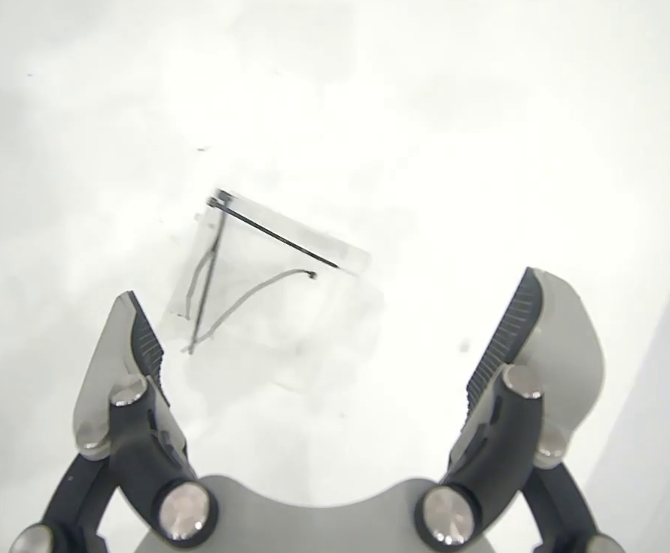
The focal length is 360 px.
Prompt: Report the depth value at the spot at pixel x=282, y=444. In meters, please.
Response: Around 0.27 m.

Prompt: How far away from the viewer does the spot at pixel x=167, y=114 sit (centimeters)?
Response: Around 20 cm.

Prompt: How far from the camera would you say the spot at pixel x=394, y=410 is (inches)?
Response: Around 11 in.

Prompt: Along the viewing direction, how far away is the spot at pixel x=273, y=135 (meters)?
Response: Around 0.21 m.

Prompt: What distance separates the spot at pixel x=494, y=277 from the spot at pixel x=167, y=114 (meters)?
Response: Around 0.25 m.

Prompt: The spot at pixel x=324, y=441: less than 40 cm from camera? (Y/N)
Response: Y.

